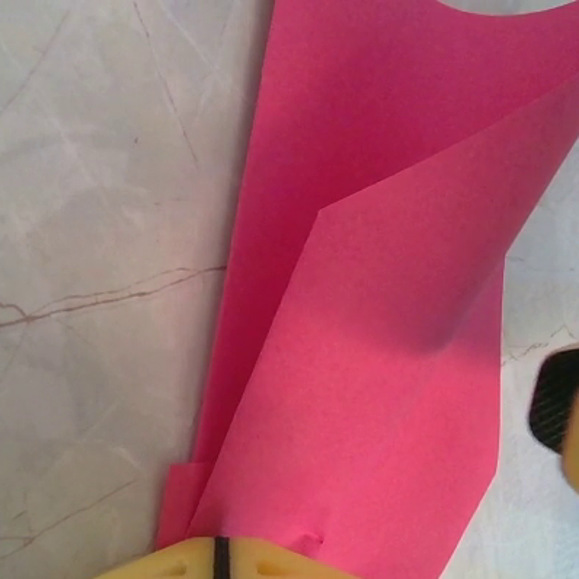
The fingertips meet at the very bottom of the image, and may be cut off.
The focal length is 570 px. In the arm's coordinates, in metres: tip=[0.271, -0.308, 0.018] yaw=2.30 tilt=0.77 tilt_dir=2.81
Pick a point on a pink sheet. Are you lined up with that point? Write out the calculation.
Pink sheet: at (416, 124)
Spot straight below the gripper: (209, 561)
Offset right in the image ≈ 0.036 m
Offset up in the image ≈ 0.074 m
Image right, in the arm's axes = (cos(yaw), sin(yaw)) = (cos(2.30), sin(2.30)) = (-0.666, 0.746)
Image up, in the arm's axes = (-sin(yaw), cos(yaw)) = (-0.746, -0.666)
Move = offset right × image right + offset up × image up = 0.036 × (-0.666, 0.746) + 0.074 × (-0.746, -0.666) = (-0.079, -0.022) m
Target = tip + move = (0.271, -0.308) + (-0.079, -0.022) = (0.192, -0.330) m
Distance to move = √((-0.079)² + (-0.022)²) = 0.082 m
Lined up (within 0.02 m)? 0.082 ≥ 0.02, so no
